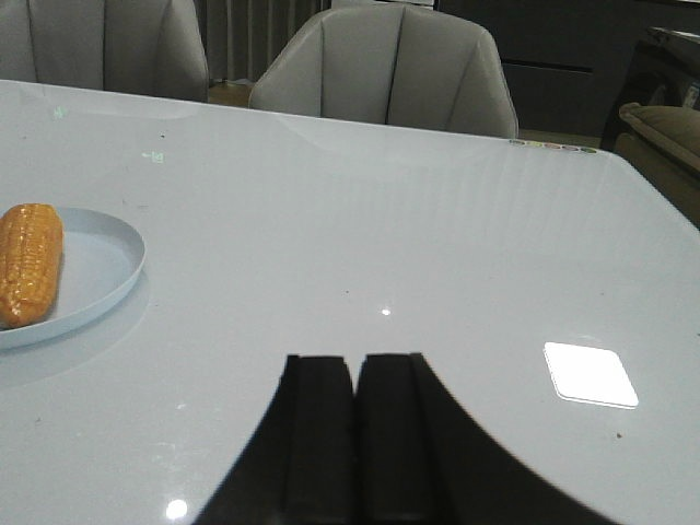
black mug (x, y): No black mug in view.
camera proximity the spot at x=339, y=19 vs the spot at x=76, y=83: The spot at x=339, y=19.
plate position in the image: x=104, y=264
depth reading for the spot at x=675, y=131: 1.36 metres.
corn position in the image: x=30, y=264
